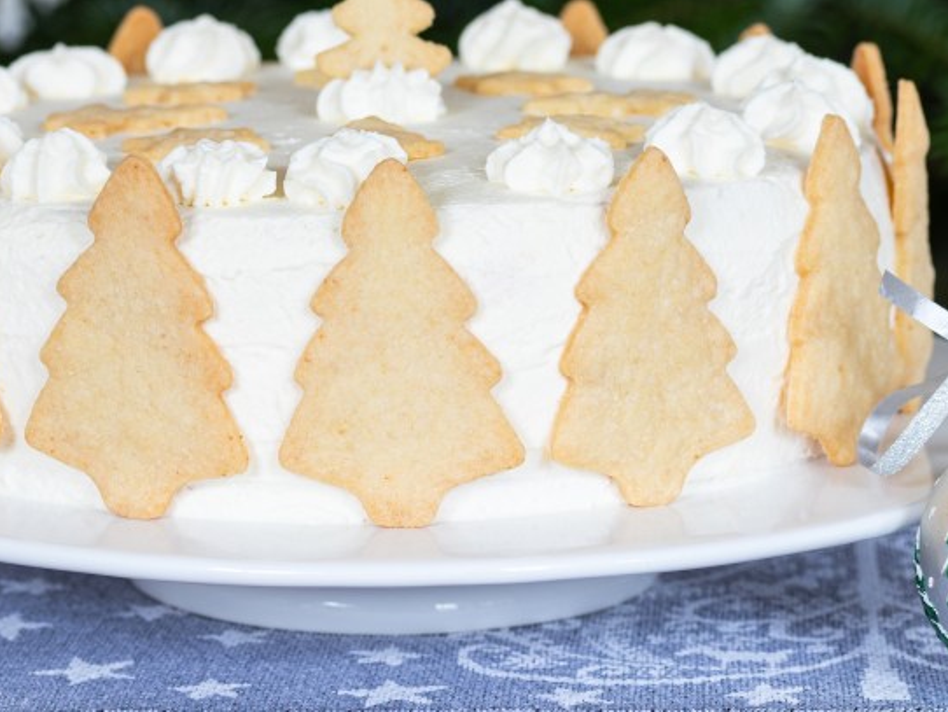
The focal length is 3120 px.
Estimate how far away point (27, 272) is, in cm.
80.1
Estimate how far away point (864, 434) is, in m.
0.814
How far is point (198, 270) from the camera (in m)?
0.785
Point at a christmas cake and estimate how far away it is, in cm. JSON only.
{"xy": [368, 268], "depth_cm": 76.9}
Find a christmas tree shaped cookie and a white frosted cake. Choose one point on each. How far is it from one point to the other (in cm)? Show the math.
Christmas tree shaped cookie: at (396, 368), depth: about 77.0 cm
White frosted cake: at (313, 186), depth: about 79.3 cm
Gap across the image: about 5.0 cm
Depth gap = 79.3 - 77.0 = 2.3 cm
Distance = sqrt(gap across the image^2 + depth gap^2) = sqrt(5.0^2 + 2.3^2) = 5.5 cm
